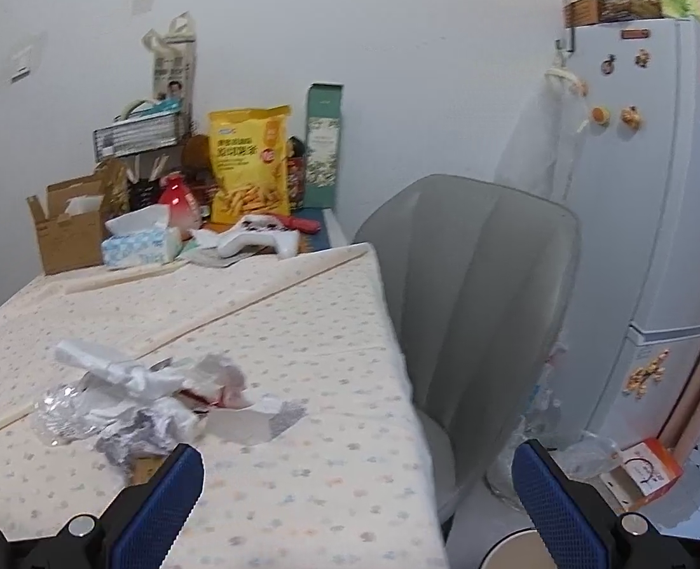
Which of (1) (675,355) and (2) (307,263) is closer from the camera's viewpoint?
(2) (307,263)

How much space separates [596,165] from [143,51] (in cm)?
134.5

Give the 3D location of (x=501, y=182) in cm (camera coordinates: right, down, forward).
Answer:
(48.2, -33.6, 116.3)

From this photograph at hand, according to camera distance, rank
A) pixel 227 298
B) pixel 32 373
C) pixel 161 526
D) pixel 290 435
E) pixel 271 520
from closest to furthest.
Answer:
pixel 161 526, pixel 271 520, pixel 290 435, pixel 32 373, pixel 227 298

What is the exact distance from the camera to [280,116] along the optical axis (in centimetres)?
84.5

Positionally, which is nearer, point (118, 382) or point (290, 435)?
point (118, 382)

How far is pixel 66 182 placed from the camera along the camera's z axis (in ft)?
2.135

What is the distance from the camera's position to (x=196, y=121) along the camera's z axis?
3.302 feet

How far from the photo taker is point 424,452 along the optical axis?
31.5 cm

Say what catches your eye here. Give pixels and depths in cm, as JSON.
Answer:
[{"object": "grey chair", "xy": [484, 291], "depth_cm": 65.7}, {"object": "white fridge", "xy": [668, 202], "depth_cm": 69.9}]

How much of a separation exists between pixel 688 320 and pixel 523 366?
0.820 metres

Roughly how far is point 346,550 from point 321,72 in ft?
3.648

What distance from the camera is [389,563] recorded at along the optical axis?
0.204 m

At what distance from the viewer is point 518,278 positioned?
591mm

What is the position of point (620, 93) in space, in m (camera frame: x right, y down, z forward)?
(0.728, -0.552, 0.789)

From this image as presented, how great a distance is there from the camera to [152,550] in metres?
0.066

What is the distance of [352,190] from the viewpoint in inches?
45.04

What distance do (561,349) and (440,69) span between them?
3.140 feet
